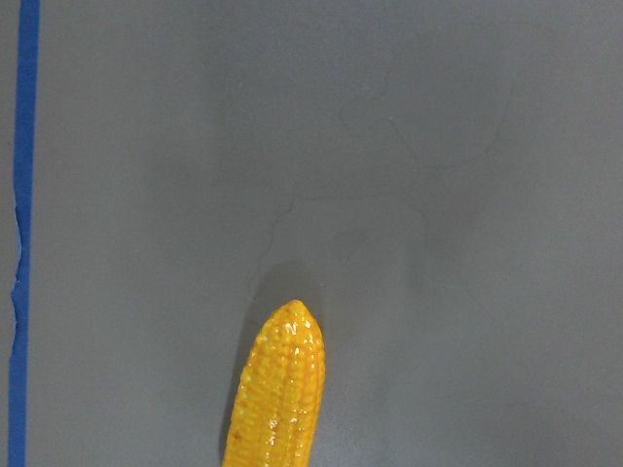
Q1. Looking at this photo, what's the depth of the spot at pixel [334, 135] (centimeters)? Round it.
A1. 22

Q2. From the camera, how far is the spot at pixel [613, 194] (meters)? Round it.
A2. 0.23

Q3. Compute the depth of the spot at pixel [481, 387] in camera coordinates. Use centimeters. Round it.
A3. 24

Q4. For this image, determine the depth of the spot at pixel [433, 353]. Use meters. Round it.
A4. 0.24

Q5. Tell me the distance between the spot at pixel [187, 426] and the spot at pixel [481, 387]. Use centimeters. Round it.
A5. 16

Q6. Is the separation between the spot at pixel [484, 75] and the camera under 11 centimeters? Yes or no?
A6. no

